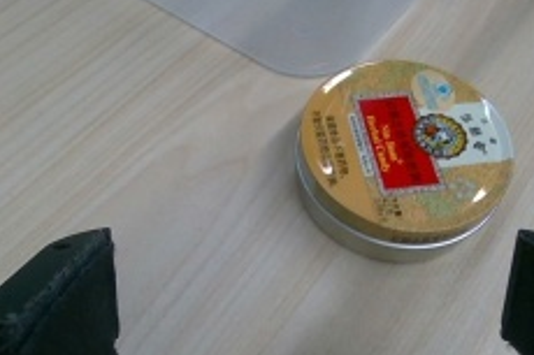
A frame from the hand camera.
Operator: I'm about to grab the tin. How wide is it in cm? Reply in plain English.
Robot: Approximately 7.0 cm.
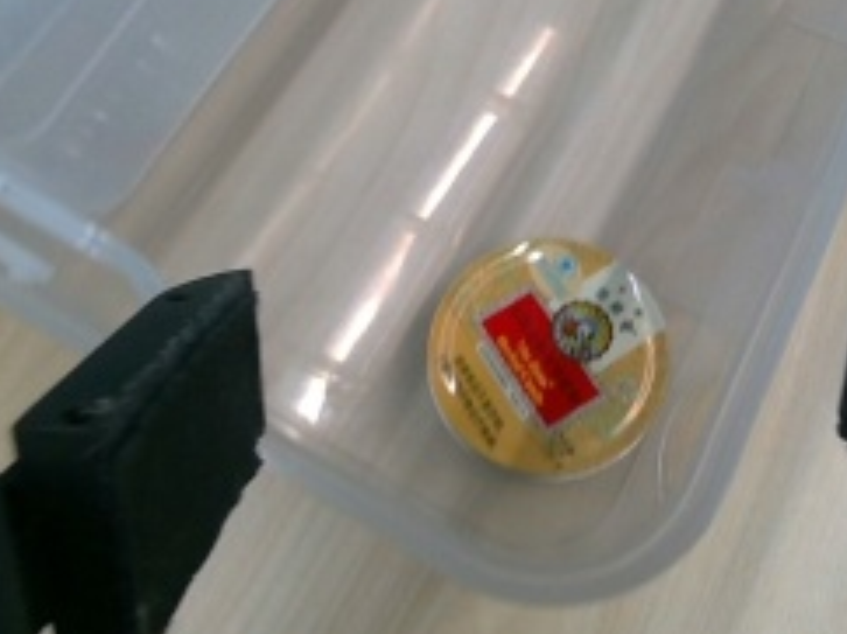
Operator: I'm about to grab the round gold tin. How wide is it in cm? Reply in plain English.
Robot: Approximately 6.8 cm.
